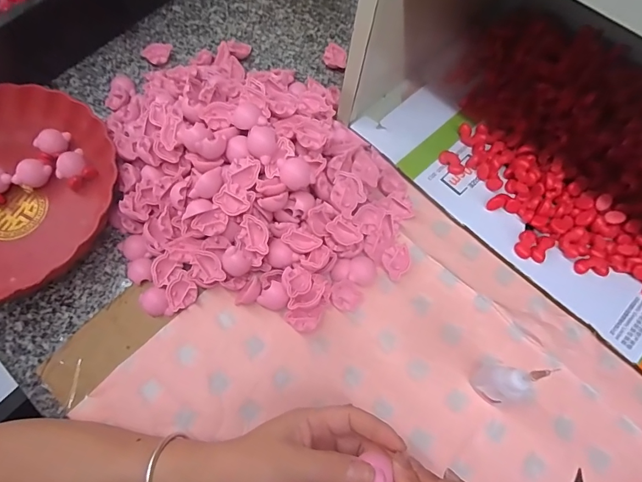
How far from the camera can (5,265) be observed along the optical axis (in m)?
0.381

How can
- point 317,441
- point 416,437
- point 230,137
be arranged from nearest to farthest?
point 317,441 → point 416,437 → point 230,137

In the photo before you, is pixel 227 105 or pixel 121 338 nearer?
pixel 121 338

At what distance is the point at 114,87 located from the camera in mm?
464

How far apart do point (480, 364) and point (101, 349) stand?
1.139ft

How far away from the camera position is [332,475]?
23.8 cm

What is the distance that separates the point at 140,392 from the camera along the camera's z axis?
331 millimetres

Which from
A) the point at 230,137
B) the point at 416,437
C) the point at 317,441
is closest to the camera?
the point at 317,441

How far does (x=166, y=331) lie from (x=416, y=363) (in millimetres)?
235

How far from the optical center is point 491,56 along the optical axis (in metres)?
0.508

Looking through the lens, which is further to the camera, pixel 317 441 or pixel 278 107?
pixel 278 107

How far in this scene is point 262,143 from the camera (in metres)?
0.372

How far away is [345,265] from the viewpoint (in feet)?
1.301

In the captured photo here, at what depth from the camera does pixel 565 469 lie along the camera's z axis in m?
0.343

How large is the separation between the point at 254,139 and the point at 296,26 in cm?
26.0

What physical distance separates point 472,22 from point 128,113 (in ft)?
1.361

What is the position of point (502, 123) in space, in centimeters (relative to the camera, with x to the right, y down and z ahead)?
(19.5, -12.6, 47.0)

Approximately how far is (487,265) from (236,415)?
284mm

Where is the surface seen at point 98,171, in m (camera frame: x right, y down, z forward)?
(-0.243, -0.075, 0.426)

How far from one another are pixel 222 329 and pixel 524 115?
39.3cm

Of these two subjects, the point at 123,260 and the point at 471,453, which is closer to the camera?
the point at 471,453

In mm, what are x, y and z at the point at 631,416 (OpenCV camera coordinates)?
(270, 155, 364)

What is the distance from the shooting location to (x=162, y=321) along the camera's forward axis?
1.190 ft
